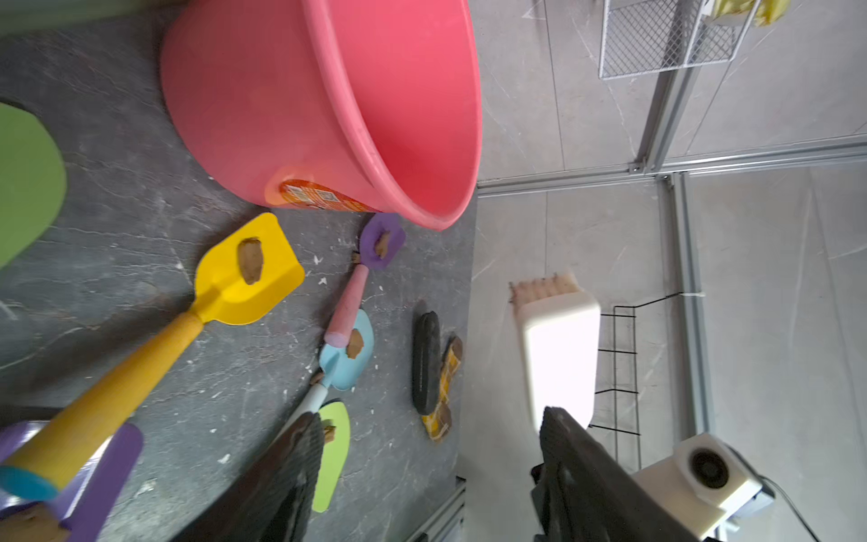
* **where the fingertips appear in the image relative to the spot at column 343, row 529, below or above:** Above.
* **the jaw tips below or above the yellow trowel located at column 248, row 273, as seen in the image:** Below.
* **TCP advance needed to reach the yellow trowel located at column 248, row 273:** 16.4 cm.
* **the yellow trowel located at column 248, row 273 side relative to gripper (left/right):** Left.
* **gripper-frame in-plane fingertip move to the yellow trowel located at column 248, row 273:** 15.7 cm left, 3.9 cm down.
